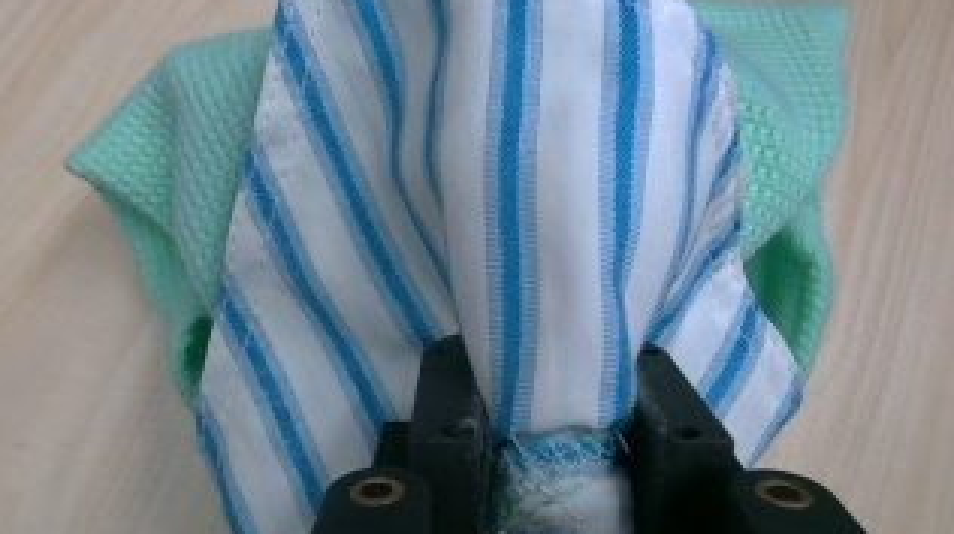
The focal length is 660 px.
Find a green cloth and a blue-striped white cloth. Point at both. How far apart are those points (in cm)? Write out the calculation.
Green cloth: at (161, 158), depth ≈ 13.1 cm
Blue-striped white cloth: at (490, 197), depth ≈ 8.3 cm
Difference across the image ≈ 6.8 cm
Depth difference = 13.1 - 8.3 = 4.8 cm
Distance = √(difference across the image² + depth difference²) = √(6.8² + 4.8²) = 8.3 cm
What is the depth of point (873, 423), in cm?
17.3
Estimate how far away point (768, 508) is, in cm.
6.8
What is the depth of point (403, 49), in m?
0.10
